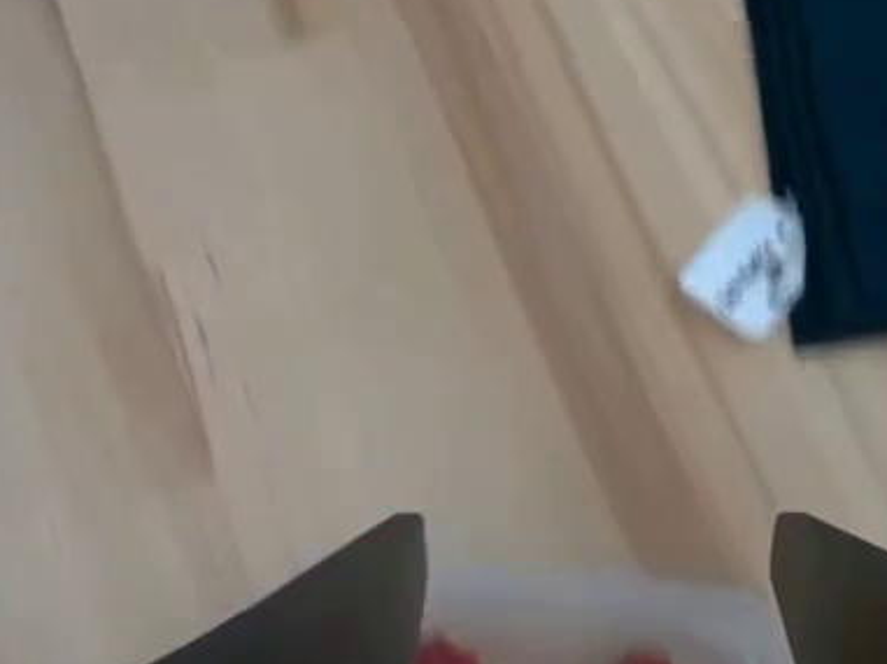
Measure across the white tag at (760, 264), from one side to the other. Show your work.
Physical span ≈ 3.8 cm
Edge pixels: (715, 227), (799, 296)
Span in pixels = √((799 − 715)² + (296 − 227)²) = 109 px
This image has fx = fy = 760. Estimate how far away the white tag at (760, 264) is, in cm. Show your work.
Distance from the camera = focal length × physical span ÷ span in pixels = 760 × 3.8 ÷ 109 = 26.5 cm
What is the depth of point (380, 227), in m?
0.26
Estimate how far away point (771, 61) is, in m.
0.28
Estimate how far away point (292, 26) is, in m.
0.27
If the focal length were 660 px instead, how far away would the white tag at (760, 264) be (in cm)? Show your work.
Distance from the camera = focal length × physical span ÷ span in pixels = 660 × 3.8 ÷ 109 = 23.0 cm
